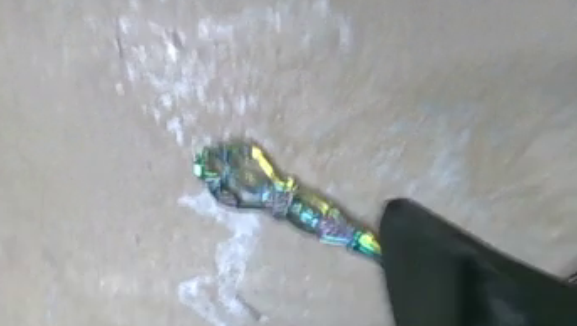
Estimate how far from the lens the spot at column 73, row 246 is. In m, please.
0.299m
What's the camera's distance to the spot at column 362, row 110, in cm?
24.6cm
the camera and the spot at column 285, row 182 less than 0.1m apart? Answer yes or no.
no
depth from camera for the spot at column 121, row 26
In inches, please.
10.5in
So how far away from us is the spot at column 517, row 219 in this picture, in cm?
23.8cm
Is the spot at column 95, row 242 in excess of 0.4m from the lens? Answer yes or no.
no
